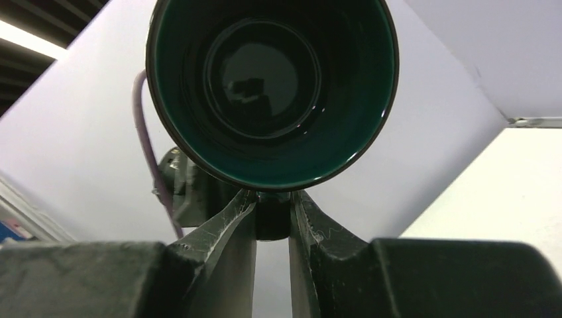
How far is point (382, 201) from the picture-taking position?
2.604 ft

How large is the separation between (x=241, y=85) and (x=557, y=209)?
2.086ft

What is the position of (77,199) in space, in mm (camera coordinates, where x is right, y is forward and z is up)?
(-505, 713, -103)

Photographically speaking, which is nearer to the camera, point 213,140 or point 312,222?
point 312,222

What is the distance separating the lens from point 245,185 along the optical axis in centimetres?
11.2

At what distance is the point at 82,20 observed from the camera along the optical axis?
2475 millimetres

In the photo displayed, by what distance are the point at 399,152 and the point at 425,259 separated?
0.813 m

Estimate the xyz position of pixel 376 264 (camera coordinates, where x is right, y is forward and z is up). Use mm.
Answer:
(11, 32, -12)

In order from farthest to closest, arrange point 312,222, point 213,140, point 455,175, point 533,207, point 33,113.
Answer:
1. point 455,175
2. point 33,113
3. point 533,207
4. point 213,140
5. point 312,222

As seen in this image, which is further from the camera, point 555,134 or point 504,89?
point 504,89

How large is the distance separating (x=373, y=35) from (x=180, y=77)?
8.1cm

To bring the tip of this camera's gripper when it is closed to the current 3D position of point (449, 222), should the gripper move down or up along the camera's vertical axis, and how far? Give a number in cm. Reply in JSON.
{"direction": "down", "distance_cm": 13.2}

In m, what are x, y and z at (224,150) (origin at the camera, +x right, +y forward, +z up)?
(-0.025, 0.131, 0.004)

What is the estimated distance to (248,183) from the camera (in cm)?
11.2

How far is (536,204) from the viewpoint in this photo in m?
0.537

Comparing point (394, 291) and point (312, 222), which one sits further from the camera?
point (312, 222)

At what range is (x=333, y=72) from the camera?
14.5 cm

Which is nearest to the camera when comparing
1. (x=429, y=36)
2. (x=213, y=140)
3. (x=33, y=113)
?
(x=213, y=140)

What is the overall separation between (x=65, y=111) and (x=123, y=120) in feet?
0.450

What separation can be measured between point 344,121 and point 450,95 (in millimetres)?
789

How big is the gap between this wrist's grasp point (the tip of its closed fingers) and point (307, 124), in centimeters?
4.0

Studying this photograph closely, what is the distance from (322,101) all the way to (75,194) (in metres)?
0.782

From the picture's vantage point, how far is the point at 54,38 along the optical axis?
2.383 m

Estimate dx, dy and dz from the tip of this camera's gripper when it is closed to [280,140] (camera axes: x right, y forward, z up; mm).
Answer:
(4, 0, 28)

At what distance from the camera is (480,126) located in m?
0.794

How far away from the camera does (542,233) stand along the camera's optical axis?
49.1cm

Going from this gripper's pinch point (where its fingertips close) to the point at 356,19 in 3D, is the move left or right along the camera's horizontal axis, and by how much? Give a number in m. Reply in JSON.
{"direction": "right", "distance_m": 0.035}
